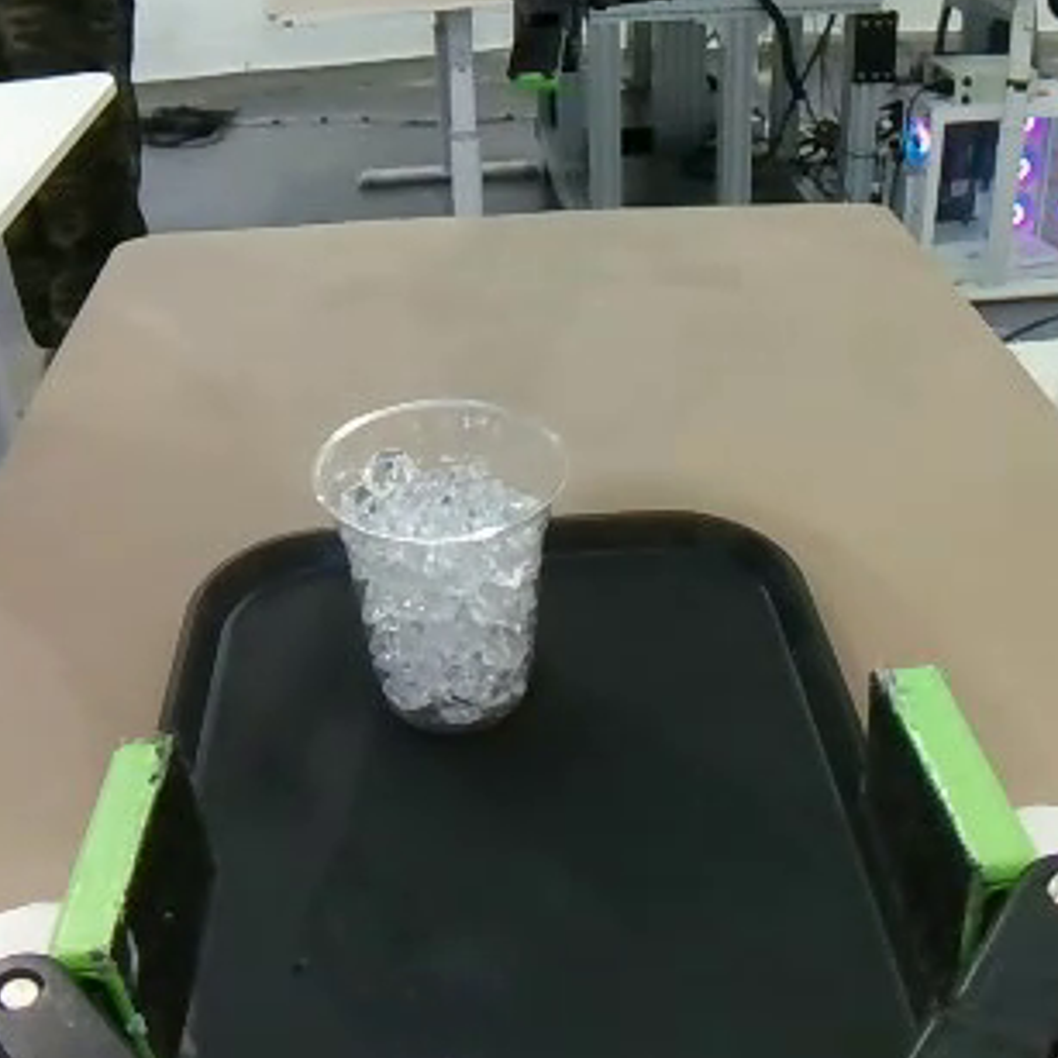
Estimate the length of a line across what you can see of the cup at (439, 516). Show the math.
True span ≈ 12.6 cm
Endpoints: (439, 401), (439, 728)
Apparent span = 728 − 401 = 327 px
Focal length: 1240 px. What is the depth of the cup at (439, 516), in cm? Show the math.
Depth = focal length × true span ÷ apparent span = 1240 × 12.6 ÷ 327 = 47.8 cm
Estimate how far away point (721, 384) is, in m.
0.708
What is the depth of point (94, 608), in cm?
53.2
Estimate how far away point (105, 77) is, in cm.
127.6
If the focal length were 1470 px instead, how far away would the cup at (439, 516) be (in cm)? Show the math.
Depth = focal length × true span ÷ apparent span = 1470 × 12.6 ÷ 327 = 56.6 cm
